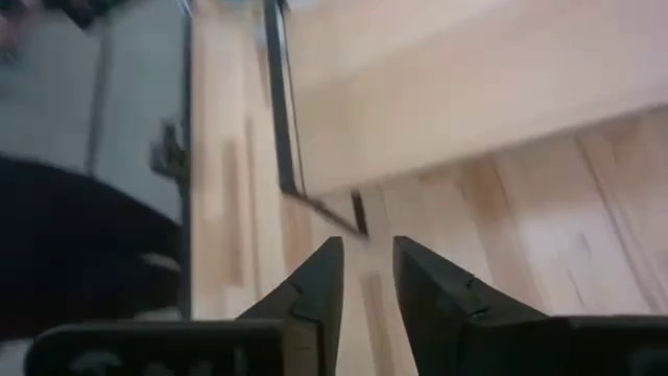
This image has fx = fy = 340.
Operator: Okay, how far behind the point at <593, 341> does the point at <352, 236> sit? (in m) Digits only.
Robot: 0.346
Operator: What depth would a depth sensor at the camera report for the point at <338, 277>? (in m) Digits only.
Robot: 0.080
Operator: Tell me how far into the scene the point at <620, 220> sits, measured from the camera. (in m) Digits only.
Robot: 0.296
Operator: Could you estimate how far the point at <570, 111> is from the camera? (in m) Digits only.
Robot: 0.207
Operator: From the camera, how far is the point at <418, 59>? (in m) Digits only.
Robot: 0.256
Operator: For this image, determine the depth of the point at <436, 112>. (in m) Digits only.
Robot: 0.238
